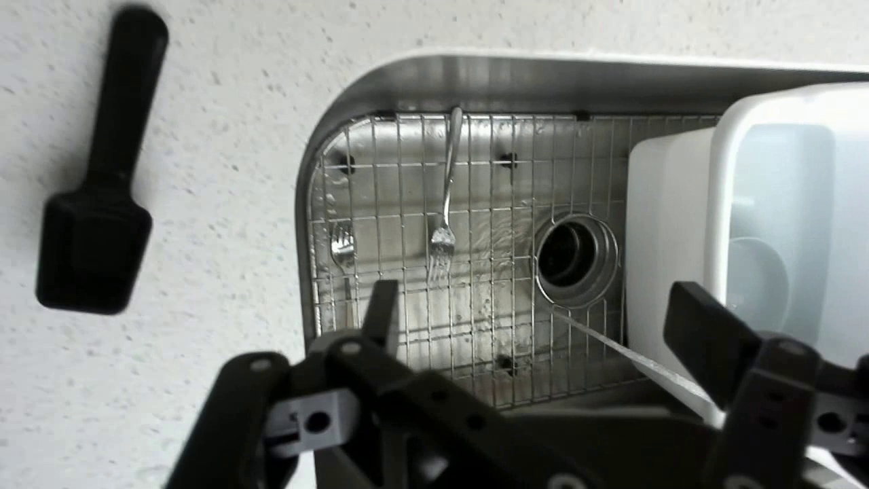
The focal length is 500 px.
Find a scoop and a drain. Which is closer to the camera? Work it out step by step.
Scoop: pixel (95, 221), depth ≈ 23.6 cm
Drain: pixel (578, 250), depth ≈ 66.1 cm
Compare the depths: 23.6 < 66.1
Closer to the camera: scoop
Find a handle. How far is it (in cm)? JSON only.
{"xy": [140, 32], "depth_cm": 24.3}
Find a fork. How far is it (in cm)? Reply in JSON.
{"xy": [442, 243], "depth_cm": 54.9}
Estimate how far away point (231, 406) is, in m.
0.095
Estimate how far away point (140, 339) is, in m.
0.275
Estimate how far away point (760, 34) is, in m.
0.381
